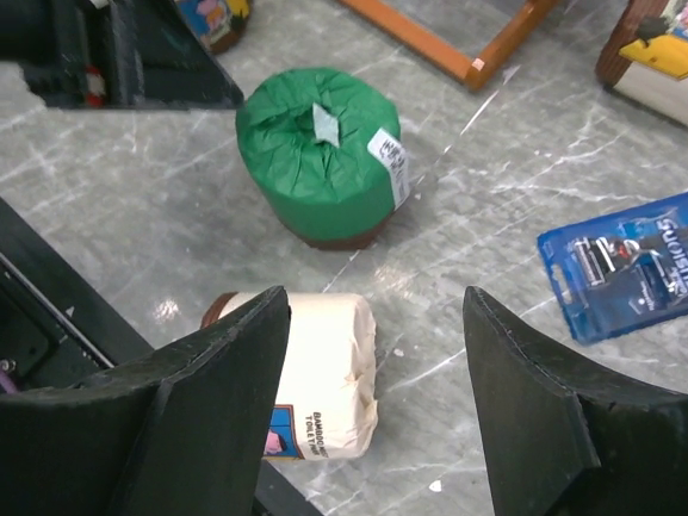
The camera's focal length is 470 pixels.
Which direction, right or left, gets the blue packet over to the cream-wrapped roll near <324, 415>? left
Pretend the robot grabs the blue packet and brings it to the green roll near <316, 130>. Does the gripper carry it left or right in the frame? left
Is the green roll near <316, 130> narrow enough to fit between fingers that open to 0.25m? Yep.
Considering only the vertical axis of the image, is the cream-wrapped roll near <324, 415> down or up from the green roll near <316, 130>? down
Up or down in the image: which way must the blue packet move to reach the cream-wrapped roll near <324, 415>? down
